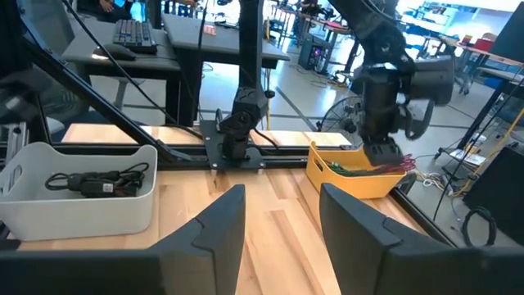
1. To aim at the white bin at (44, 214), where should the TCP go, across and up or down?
Left: 287 mm, then down: 141 mm.
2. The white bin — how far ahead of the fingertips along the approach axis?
190 mm.
